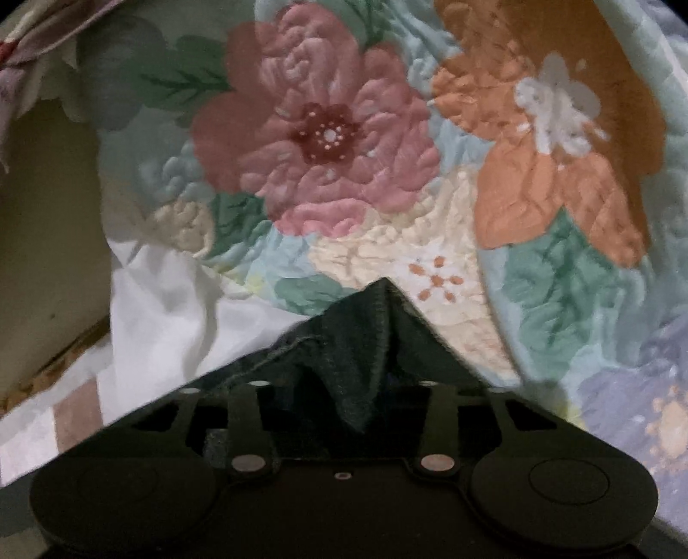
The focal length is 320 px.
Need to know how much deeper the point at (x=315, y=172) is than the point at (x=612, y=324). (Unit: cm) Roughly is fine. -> 8
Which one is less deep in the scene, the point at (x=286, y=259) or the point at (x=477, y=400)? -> point at (x=477, y=400)
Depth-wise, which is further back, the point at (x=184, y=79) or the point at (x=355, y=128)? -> point at (x=355, y=128)
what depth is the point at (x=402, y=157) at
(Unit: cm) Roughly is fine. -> 20
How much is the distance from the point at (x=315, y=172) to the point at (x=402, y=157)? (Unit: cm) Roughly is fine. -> 6
